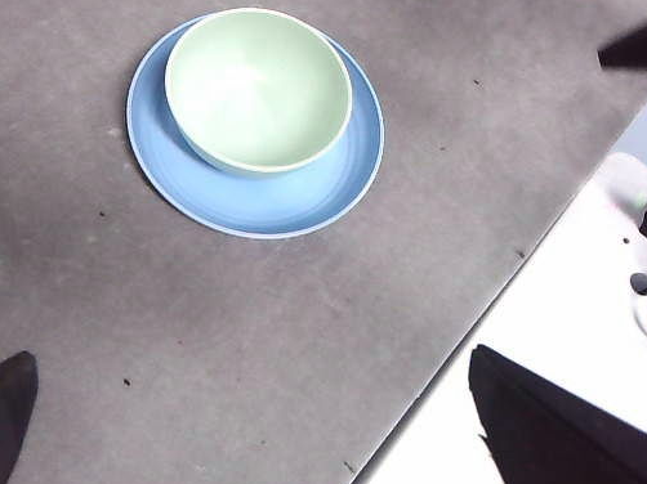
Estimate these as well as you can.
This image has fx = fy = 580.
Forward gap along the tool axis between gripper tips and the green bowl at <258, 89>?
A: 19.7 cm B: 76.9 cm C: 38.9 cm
C
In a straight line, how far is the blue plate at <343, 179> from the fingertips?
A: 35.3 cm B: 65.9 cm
A
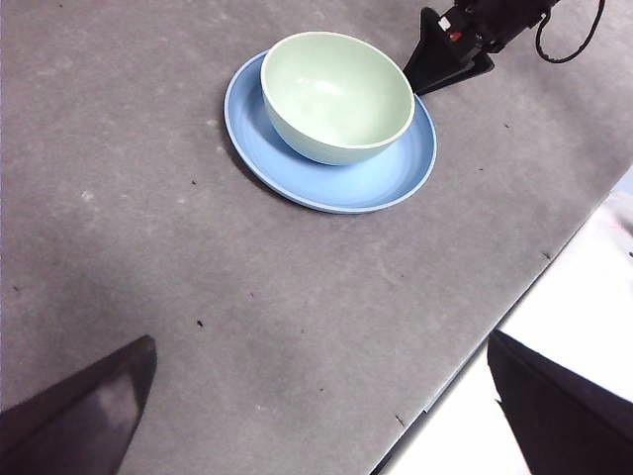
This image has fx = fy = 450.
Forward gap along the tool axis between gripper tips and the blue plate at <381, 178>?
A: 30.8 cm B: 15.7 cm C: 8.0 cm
A
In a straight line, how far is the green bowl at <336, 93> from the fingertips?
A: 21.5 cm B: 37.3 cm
B
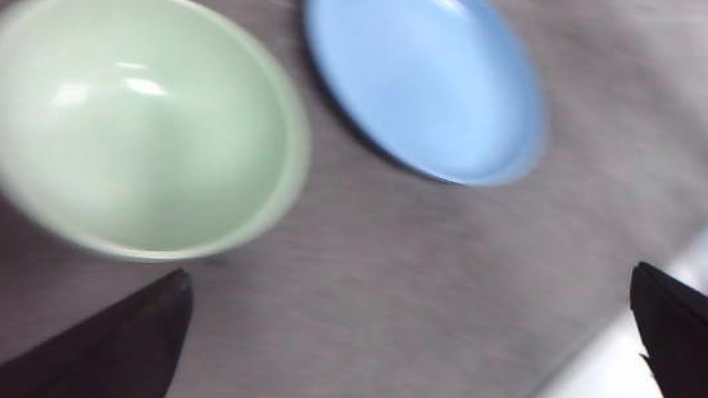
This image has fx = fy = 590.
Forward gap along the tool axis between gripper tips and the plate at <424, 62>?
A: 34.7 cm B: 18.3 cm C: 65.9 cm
A
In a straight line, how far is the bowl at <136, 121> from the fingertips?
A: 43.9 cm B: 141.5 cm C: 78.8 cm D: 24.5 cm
D
